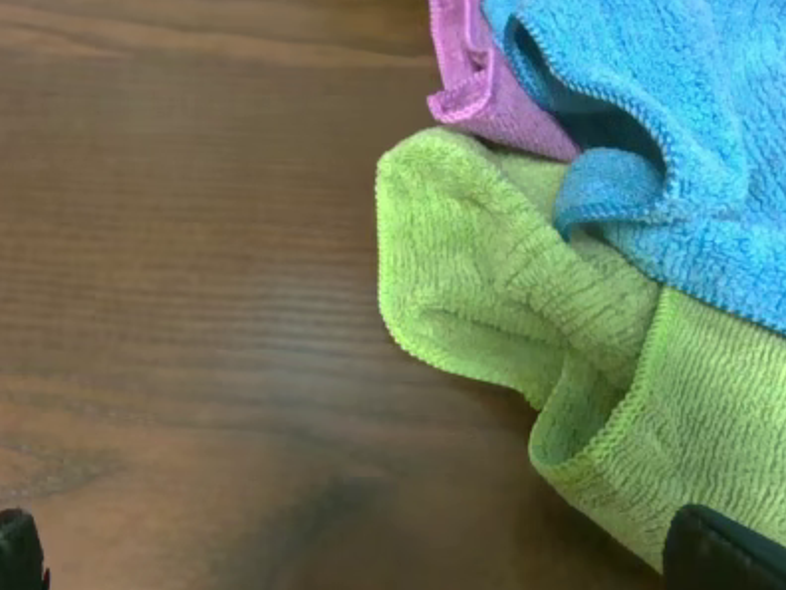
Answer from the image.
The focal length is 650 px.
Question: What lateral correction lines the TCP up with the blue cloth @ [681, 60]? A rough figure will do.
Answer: 10 cm to the right to line up with the blue cloth.

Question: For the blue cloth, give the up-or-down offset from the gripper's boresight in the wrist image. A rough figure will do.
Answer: Around 6 cm up, I think.

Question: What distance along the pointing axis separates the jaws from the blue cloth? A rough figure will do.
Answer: Something like 13 cm.

